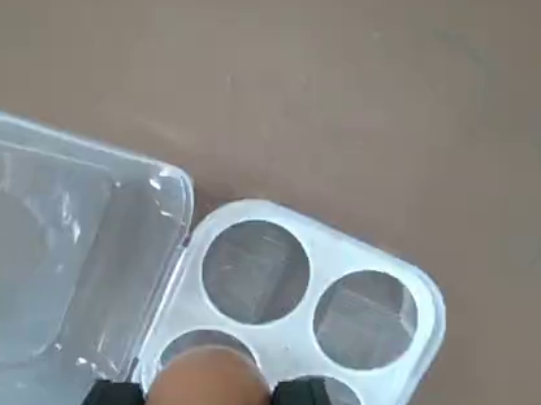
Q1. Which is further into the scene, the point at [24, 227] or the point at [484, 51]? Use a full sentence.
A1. Between the point at [24, 227] and the point at [484, 51], the more distant from the lens is the point at [484, 51].

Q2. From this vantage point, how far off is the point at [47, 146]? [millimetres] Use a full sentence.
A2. The range from the camera to the point at [47, 146] is 136 millimetres.

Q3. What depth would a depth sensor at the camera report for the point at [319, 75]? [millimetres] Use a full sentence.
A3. The point at [319, 75] is at a depth of 213 millimetres.

